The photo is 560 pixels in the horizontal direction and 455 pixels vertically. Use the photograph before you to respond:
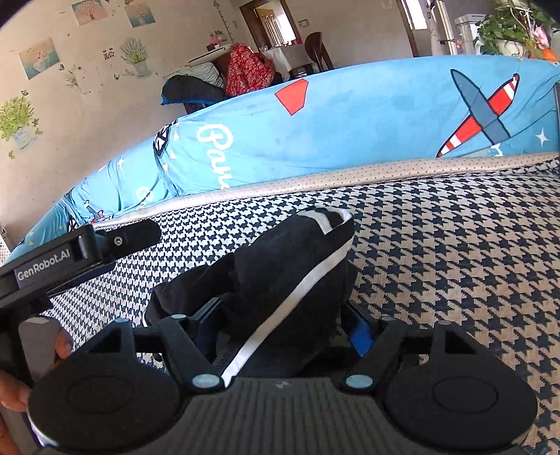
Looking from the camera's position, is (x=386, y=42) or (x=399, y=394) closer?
(x=399, y=394)

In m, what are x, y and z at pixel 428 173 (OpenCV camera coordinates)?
(0.216, -0.102, 0.331)

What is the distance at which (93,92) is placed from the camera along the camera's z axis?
141.7 cm

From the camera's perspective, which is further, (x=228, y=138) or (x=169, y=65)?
(x=169, y=65)

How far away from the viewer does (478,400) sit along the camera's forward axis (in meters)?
0.040

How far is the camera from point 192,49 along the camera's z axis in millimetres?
2171

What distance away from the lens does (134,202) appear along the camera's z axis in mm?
678

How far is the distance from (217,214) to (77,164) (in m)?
1.793

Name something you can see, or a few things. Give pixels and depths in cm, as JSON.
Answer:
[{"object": "houndstooth sofa seat", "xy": [455, 245], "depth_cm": 23.0}]

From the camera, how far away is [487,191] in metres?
0.261

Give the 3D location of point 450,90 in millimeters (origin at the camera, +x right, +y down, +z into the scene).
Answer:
(255, -230, 282)

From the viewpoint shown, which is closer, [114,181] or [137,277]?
[137,277]

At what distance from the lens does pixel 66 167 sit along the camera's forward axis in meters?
1.360

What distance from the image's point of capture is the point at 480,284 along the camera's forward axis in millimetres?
187

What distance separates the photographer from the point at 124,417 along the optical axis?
3.8 centimetres

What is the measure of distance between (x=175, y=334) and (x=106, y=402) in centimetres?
4.0

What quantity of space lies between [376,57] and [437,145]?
4.001 metres

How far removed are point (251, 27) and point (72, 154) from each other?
3.699 metres
